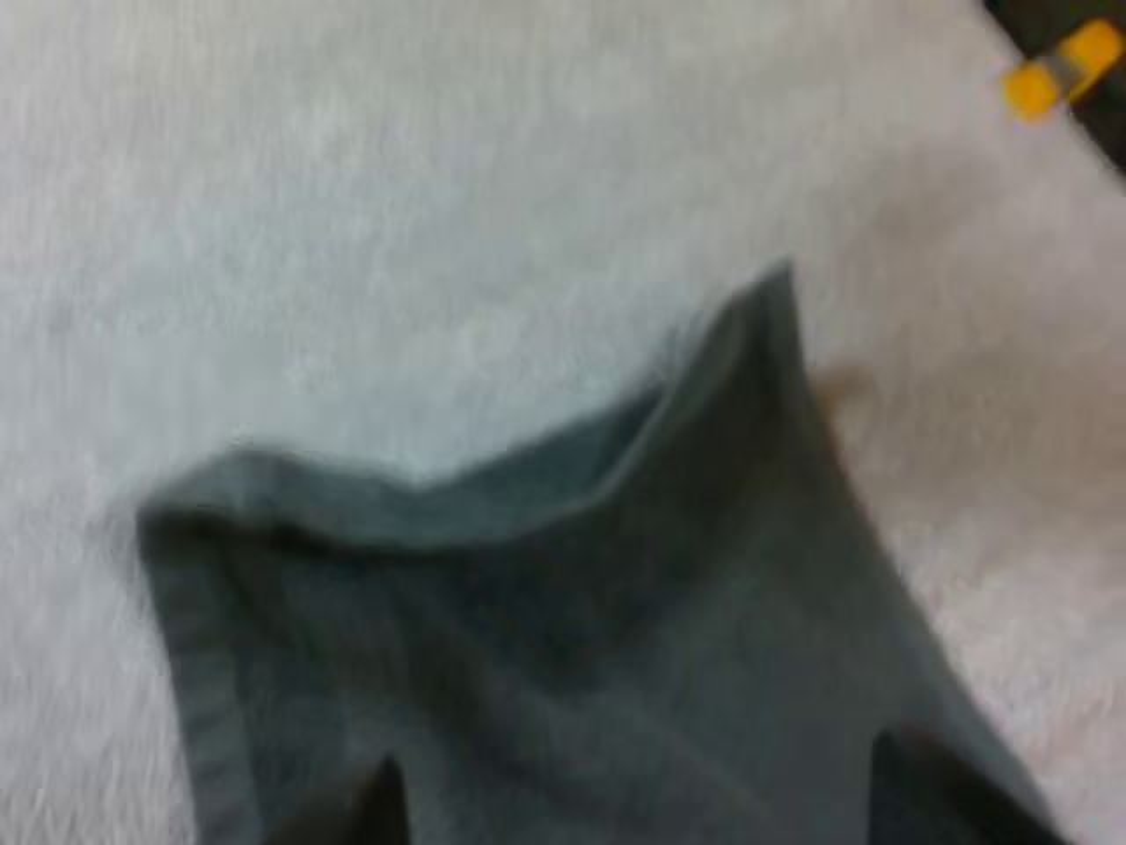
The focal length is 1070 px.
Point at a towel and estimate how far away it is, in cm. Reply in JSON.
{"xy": [583, 601], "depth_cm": 34.5}
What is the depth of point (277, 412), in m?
0.327
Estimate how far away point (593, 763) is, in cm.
31.2
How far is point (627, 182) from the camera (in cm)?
40.6
